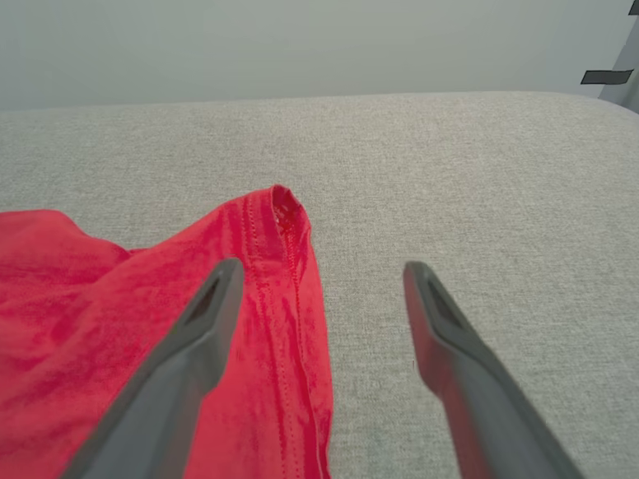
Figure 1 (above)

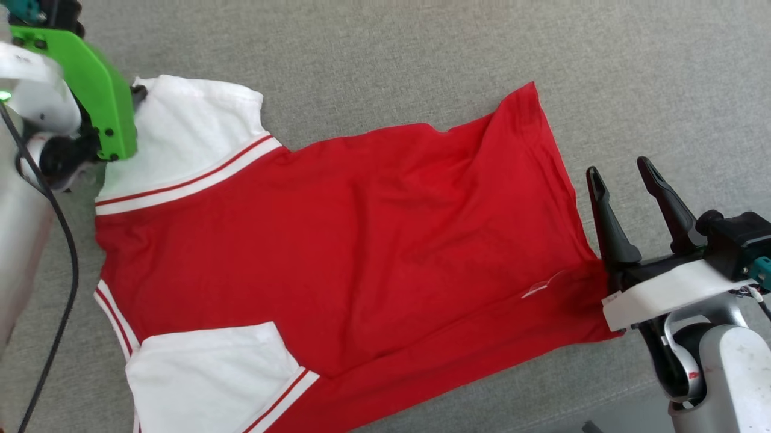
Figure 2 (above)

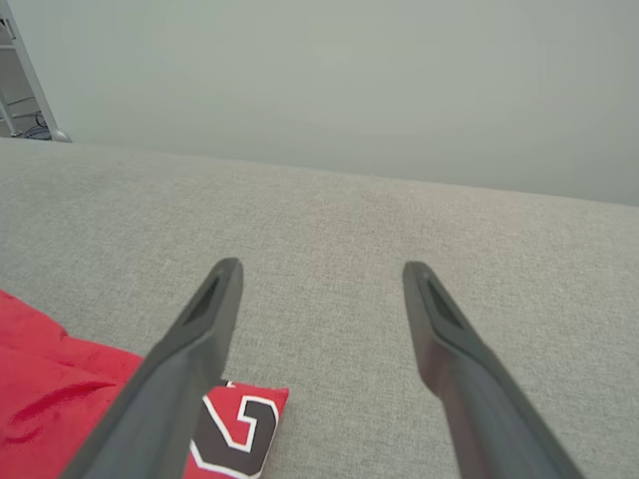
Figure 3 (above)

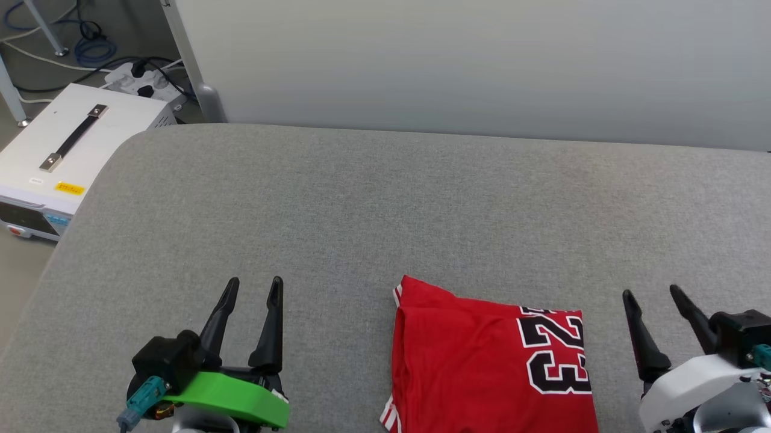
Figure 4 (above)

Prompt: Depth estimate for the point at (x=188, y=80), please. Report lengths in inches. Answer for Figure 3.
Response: 26.1

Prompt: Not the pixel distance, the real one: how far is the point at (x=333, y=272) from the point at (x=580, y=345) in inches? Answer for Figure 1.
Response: 4.7

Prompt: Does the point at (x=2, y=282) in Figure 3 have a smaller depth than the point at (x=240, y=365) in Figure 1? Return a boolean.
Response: False

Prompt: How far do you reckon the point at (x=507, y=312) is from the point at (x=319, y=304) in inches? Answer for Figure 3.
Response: 5.3

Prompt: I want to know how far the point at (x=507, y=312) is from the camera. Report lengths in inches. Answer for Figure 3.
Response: 11.5

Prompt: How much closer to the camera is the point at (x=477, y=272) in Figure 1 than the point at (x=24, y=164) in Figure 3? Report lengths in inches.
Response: 9.8

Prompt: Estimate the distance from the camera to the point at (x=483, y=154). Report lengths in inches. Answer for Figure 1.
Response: 11.4

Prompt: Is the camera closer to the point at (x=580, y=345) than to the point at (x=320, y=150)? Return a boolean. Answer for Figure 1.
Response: True

